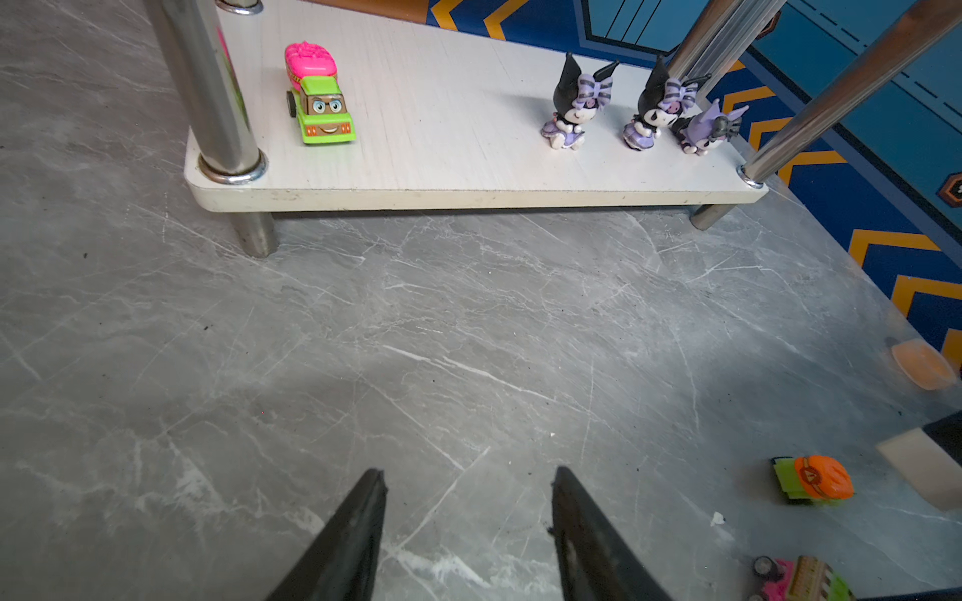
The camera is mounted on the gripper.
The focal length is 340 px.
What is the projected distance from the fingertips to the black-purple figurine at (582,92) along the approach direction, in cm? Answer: Around 20.9 centimetres to go.
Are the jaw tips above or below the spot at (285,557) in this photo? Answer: In the photo, the jaw tips are above the spot at (285,557).
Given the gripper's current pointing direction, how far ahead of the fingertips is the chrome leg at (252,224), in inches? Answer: The chrome leg at (252,224) is 5.4 inches ahead.
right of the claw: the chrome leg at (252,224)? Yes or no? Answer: no
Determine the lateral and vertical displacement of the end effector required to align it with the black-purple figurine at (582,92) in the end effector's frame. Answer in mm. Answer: The gripper should go 79 millimetres right and 100 millimetres up.
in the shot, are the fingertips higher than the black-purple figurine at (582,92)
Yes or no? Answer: No.
